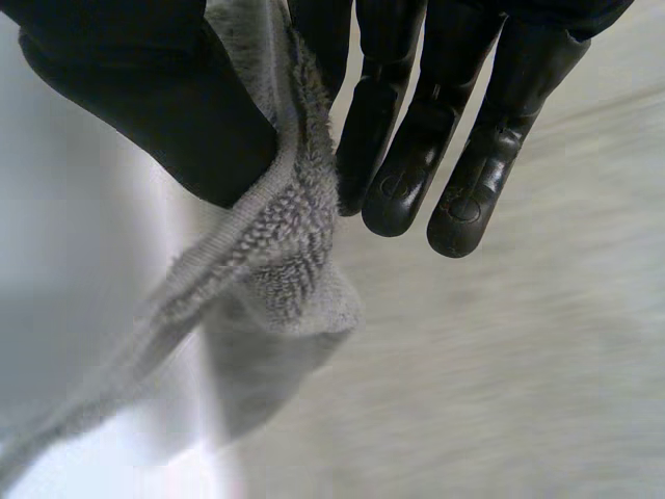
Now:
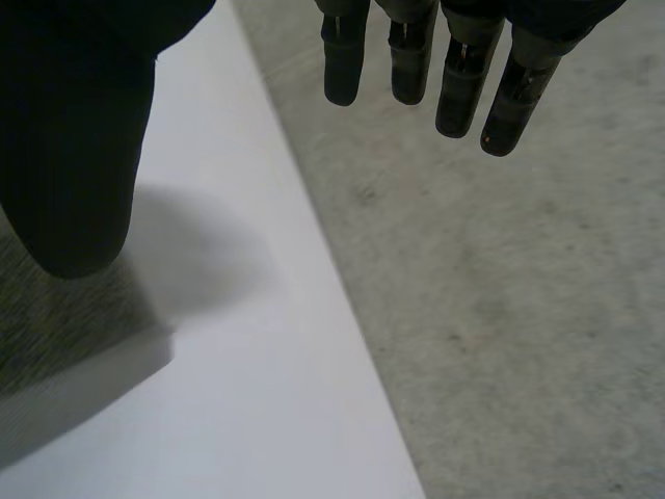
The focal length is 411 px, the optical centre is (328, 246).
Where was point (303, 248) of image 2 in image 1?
[193, 407]
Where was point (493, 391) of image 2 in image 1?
out of view
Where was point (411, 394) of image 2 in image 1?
out of view
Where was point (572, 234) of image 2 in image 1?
[417, 419]
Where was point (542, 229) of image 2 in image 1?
[396, 411]
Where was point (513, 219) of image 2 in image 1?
[374, 399]
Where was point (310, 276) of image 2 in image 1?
[193, 433]
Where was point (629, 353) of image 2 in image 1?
out of view
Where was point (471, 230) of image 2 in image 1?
[341, 402]
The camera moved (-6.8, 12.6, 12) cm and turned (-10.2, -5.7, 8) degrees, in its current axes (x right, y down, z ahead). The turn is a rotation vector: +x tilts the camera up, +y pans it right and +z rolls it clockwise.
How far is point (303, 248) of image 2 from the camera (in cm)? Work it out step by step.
In image 1: (193, 407)
Lens distortion: small
Without the rotation = (193, 407) rotated by (10.2, 5.7, -8) degrees = (260, 338)
Shift in y = 338 - 248 = 90 px
Pixels from centre = 338 - 246 = 92 px
Depth = (focal length · move down - pixels from centre · move ahead) / shift = (411 · 12.6 - 92 · 12) / 90 = (5178.6 - 1104) / 90 = 4074.6 / 90 = 45.3 cm
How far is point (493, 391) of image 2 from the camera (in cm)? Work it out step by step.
In image 1: out of view, so can't triangulate
Estimated depth ≈ 48.2 cm
